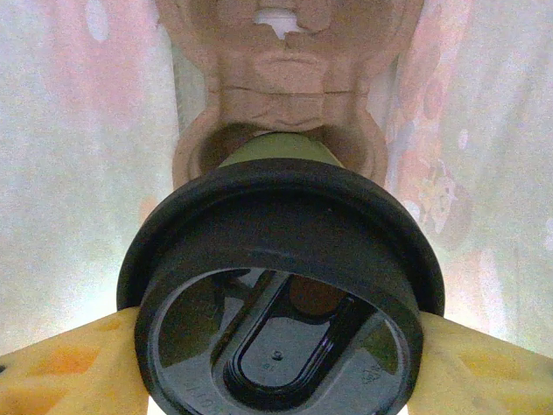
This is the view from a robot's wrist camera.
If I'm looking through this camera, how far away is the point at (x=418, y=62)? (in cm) 17.9 cm, roughly.
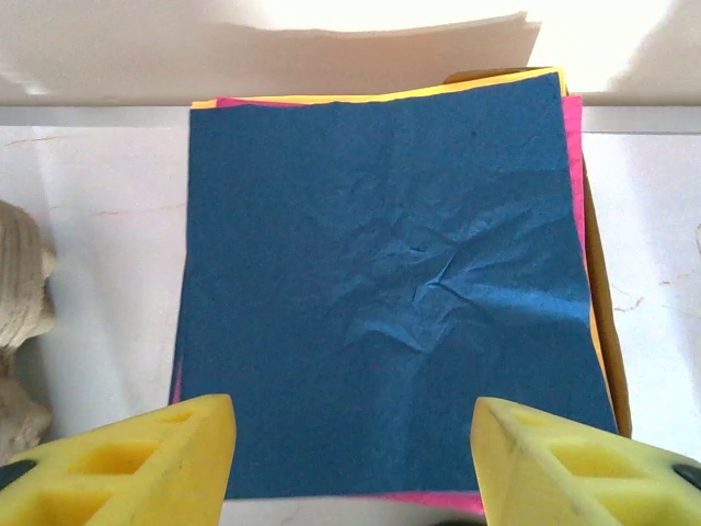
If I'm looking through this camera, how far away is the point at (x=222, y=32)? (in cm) 27.0 cm, roughly.
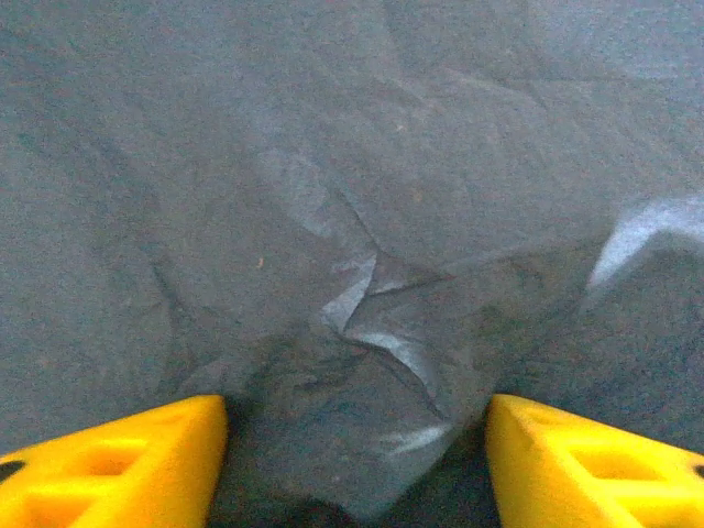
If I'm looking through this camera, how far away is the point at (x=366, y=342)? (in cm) 9.7 cm, roughly.
